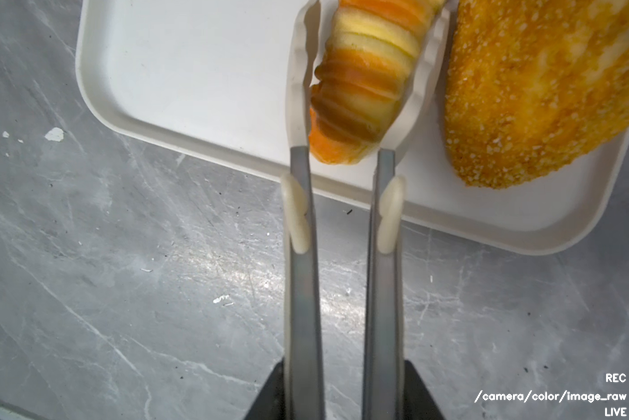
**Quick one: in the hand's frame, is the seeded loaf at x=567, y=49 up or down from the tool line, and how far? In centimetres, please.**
8.4 cm up

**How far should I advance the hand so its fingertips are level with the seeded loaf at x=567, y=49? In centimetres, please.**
about 6.5 cm

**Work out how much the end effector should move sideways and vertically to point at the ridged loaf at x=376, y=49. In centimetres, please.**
1.8 cm to the right, then 8.4 cm up

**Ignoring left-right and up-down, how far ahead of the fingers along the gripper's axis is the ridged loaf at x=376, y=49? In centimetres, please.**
about 9.6 cm

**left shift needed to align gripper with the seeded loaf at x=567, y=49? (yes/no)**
no

